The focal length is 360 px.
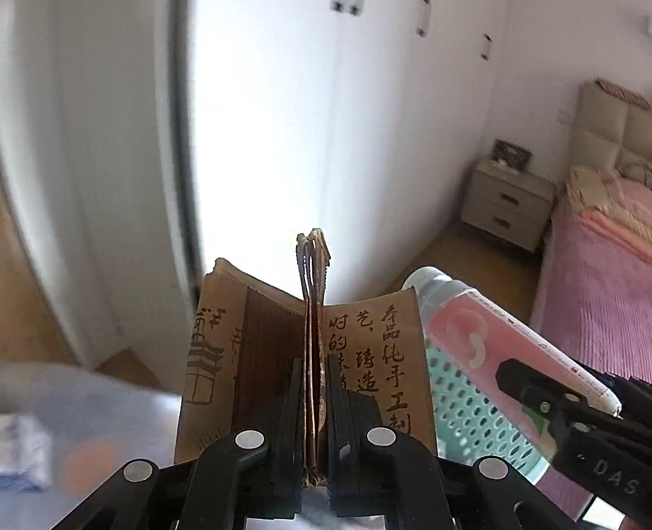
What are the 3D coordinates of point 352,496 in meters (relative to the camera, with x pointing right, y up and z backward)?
(0.006, -0.047, -0.062)

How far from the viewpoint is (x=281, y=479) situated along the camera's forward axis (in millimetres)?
64

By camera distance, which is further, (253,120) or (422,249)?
(422,249)

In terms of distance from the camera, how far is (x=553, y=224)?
1.551m

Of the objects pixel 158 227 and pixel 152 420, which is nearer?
pixel 152 420

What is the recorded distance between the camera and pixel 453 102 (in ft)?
4.283

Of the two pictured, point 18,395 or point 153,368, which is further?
point 153,368

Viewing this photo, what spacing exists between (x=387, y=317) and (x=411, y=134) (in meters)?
1.080

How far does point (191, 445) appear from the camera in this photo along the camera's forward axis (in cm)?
11.2

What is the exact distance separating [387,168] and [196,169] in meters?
0.696

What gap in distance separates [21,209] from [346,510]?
1.011 meters

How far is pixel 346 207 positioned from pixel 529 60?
1729mm

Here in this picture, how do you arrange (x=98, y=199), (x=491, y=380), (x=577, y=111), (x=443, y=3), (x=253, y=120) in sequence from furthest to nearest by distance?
(x=577, y=111) → (x=443, y=3) → (x=98, y=199) → (x=253, y=120) → (x=491, y=380)

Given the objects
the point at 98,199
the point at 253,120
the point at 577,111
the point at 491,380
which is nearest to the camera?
the point at 491,380

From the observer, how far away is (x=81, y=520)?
0.042 metres

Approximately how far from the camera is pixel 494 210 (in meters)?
1.897

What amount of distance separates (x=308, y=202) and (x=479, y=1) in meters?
1.270

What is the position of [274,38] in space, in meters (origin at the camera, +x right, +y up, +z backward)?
(-0.075, 0.339, -0.455)

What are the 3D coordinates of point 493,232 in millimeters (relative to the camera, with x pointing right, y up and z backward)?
(989, 196, -1957)

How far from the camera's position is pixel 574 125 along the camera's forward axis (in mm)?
1653

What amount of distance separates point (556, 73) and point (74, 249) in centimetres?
245.5

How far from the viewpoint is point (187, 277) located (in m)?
0.572

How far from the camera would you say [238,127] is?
0.482 meters
